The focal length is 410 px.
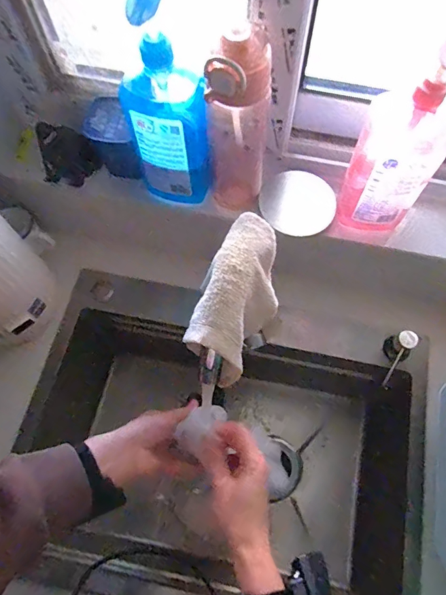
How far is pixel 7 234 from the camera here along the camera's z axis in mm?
618

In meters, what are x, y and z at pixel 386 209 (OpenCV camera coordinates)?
(0.222, -0.118, 0.557)

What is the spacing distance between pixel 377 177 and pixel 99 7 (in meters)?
0.51

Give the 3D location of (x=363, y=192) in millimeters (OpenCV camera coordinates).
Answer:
(183, -135, 538)

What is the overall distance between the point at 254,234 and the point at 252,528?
0.975 ft

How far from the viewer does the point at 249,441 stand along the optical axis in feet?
1.48

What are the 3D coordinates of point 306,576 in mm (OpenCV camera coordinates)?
(82, 274, 389)

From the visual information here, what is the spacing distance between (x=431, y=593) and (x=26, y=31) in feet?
2.99

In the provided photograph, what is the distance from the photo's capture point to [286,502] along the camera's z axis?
2.564ft

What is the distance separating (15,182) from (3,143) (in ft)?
0.18

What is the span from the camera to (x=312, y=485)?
78.4cm

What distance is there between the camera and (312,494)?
0.78 metres

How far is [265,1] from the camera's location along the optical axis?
0.44 meters

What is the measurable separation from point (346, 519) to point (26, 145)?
830 millimetres

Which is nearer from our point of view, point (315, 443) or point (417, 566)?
point (417, 566)

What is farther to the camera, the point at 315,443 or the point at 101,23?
the point at 315,443

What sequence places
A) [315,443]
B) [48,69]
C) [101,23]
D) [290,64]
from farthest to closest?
1. [315,443]
2. [101,23]
3. [48,69]
4. [290,64]

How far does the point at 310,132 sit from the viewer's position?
65.7 centimetres

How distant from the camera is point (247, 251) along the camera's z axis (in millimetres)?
381

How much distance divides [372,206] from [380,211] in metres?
0.02

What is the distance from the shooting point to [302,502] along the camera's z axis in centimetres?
77.9

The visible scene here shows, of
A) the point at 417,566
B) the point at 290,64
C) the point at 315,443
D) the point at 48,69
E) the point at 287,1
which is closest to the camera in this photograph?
the point at 287,1

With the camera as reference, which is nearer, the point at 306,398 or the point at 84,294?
the point at 84,294
